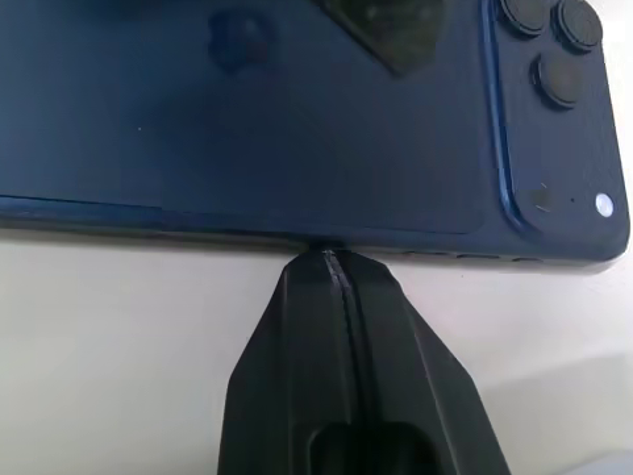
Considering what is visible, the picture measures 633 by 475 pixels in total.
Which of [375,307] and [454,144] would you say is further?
[454,144]

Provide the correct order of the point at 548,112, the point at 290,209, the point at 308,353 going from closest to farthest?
the point at 308,353
the point at 290,209
the point at 548,112

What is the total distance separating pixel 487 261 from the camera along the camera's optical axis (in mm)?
121

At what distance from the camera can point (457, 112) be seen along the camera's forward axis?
11.6 centimetres

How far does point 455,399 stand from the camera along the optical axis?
0.064 metres

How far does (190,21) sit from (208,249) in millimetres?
42

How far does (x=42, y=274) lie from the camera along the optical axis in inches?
3.42

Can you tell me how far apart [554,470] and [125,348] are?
0.094m

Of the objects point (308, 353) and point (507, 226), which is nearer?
point (308, 353)

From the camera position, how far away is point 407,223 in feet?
0.337

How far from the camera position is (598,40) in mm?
144

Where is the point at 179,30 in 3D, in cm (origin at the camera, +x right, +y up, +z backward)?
(-2.5, 3.7, -9.1)

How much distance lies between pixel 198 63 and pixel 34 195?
36 millimetres

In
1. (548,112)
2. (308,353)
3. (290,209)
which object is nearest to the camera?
(308,353)

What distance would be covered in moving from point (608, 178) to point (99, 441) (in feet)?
0.427

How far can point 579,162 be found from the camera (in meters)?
0.131

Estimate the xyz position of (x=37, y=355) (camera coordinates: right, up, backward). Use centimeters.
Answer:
(-4.7, -2.0, -8.3)

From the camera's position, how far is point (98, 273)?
8.9 cm

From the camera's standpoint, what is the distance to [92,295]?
0.291 ft

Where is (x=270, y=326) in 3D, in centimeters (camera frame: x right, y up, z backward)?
(-0.6, -1.2, -6.9)

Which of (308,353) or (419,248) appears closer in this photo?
(308,353)

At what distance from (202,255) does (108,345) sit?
0.073 feet
